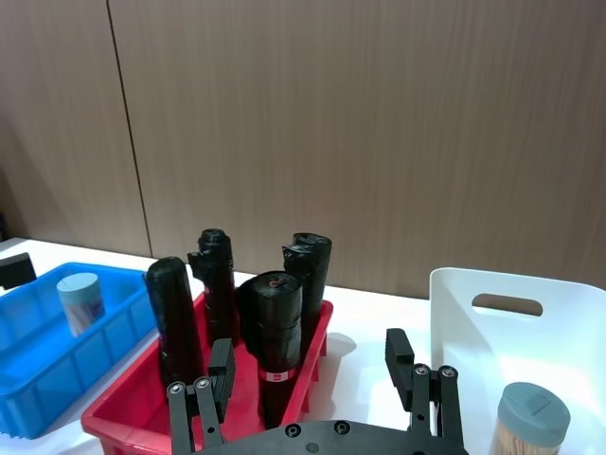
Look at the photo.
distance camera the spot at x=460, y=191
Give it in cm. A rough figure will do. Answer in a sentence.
The range from the camera to the spot at x=460, y=191 is 53 cm.
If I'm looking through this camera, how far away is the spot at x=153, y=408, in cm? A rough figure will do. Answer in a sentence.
The distance from the camera to the spot at x=153, y=408 is 40 cm.
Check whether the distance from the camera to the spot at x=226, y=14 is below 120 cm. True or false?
True.
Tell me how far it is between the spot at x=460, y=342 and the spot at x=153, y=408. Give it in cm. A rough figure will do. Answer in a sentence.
distance from the spot at x=460, y=342 to the spot at x=153, y=408 is roughly 38 cm
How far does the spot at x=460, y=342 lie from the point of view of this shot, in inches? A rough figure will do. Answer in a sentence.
The depth of the spot at x=460, y=342 is 19 in.
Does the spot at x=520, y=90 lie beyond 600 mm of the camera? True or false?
False.
